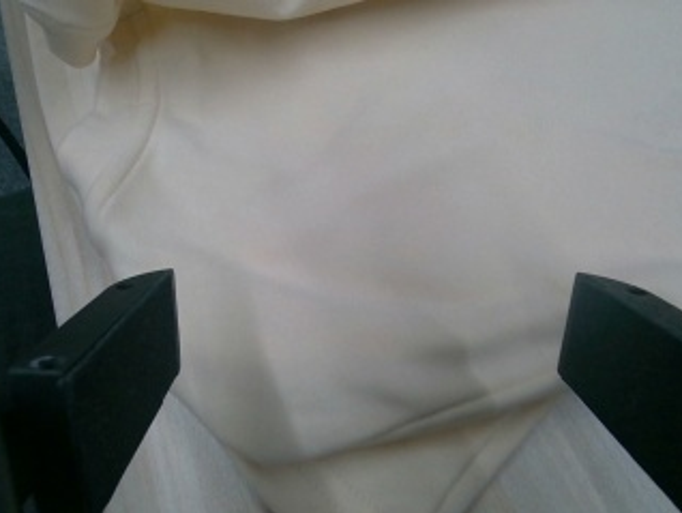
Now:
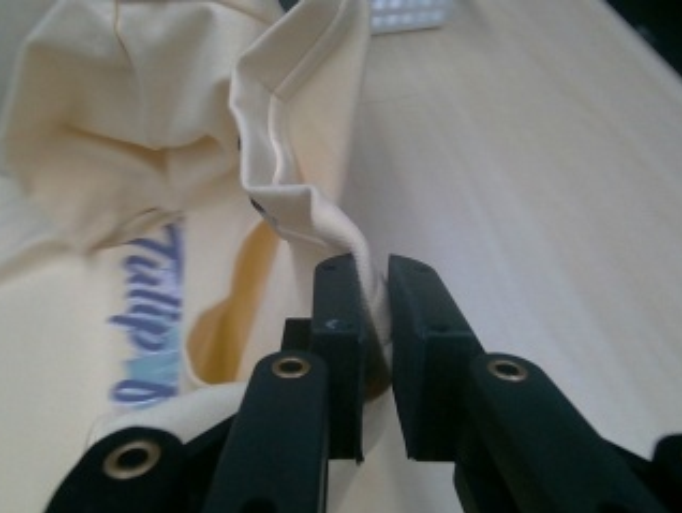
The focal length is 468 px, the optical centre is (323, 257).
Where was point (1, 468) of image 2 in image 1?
[298, 299]
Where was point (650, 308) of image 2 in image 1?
out of view
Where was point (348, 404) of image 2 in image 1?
on the gripper
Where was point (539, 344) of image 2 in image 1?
out of view
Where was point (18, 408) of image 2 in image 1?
[285, 225]
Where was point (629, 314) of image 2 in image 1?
out of view
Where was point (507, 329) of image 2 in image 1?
out of view
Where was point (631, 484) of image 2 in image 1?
on the gripper
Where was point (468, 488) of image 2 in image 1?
on the gripper
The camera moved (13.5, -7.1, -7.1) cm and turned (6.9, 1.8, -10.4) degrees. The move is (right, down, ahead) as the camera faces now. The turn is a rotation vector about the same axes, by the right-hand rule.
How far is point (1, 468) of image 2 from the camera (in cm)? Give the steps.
Match in image 1: (298, 299)
Lens distortion: small
Corrected for the turn = (298, 299) rotated by (-6.9, -1.8, 10.4) degrees = (270, 350)
Shift in x = 270 - 1 = 269 px
Pixels from centre = 270 - 323 = -53 px
Depth = (focal length · move right - pixels from centre · move ahead) / shift = (468 · 13.5 - (-53) · (-7.1)) / 269 = (6318 - 376.3) / 269 = 5941.7 / 269 = 22.1 cm
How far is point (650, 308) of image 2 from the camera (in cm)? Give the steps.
Match in image 1: out of view, so can't triangulate
Estimated depth ≈ 27.8 cm
